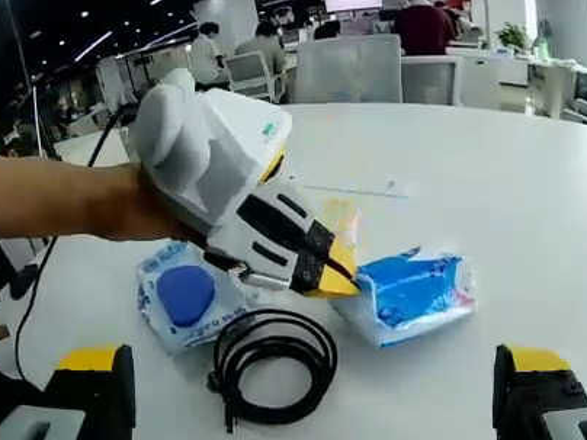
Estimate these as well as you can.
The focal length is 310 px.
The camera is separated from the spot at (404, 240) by 0.409 metres.
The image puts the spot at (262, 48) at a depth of 2.926 metres.
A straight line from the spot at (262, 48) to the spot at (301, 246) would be 3.292 metres long.
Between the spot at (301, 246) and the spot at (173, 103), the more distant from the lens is the spot at (301, 246).
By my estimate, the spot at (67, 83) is 4.599 metres from the camera.
